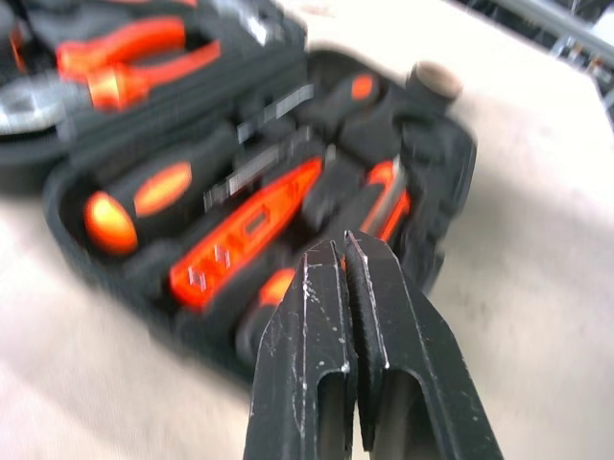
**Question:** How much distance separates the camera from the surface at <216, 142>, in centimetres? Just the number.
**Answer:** 18.3

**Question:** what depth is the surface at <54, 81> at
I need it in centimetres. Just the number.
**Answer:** 17.1

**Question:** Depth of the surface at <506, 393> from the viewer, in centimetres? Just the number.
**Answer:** 17.6

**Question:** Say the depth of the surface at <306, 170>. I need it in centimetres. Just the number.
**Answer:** 19.8

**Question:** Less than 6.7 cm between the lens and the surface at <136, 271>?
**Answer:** no

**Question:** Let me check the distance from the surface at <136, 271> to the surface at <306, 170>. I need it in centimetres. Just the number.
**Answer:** 10.0

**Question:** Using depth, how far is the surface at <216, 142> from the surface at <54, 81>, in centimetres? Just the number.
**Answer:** 7.7

